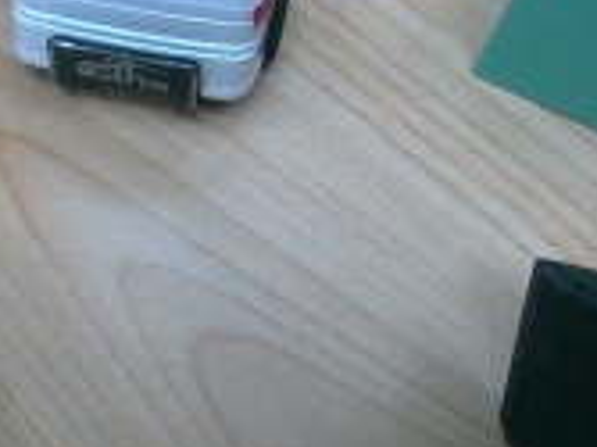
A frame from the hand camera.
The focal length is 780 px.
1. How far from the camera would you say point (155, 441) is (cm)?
9.7 cm
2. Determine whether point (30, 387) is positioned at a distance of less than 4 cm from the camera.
no
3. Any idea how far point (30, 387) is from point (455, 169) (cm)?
7.3 cm
